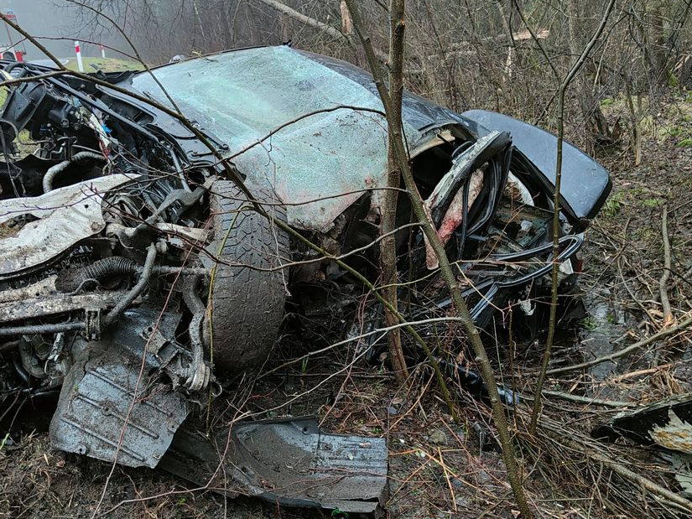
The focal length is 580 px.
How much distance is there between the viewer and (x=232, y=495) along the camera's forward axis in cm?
223

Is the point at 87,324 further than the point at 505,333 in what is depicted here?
No

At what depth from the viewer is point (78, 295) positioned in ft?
7.31

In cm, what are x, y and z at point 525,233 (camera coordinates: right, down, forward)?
(116, -17, 382)

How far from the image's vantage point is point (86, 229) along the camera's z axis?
8.14 feet

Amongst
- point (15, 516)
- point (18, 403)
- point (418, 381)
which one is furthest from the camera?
point (418, 381)

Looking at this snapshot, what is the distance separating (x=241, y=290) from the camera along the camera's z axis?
2.32 metres

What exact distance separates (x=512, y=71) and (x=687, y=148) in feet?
6.90

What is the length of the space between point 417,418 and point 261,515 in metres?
0.94

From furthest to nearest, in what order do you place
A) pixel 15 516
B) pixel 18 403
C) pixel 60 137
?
pixel 60 137, pixel 18 403, pixel 15 516

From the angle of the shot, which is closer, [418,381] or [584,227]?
[418,381]

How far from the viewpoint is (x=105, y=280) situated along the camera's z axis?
2.40 metres

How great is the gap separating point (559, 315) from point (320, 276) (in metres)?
1.93

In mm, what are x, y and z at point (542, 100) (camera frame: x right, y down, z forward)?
(2200, -1788, 6715)

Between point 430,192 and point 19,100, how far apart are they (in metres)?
2.63

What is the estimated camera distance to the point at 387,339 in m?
3.03

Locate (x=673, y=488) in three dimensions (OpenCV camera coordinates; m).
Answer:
(1.41, 0.99, 2.54)

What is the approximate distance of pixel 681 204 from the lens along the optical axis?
527 cm

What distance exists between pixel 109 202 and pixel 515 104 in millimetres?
5479

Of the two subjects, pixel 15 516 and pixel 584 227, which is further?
pixel 584 227

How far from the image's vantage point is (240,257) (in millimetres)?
2383

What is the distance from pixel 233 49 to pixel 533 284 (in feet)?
8.83

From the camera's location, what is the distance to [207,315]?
7.51ft
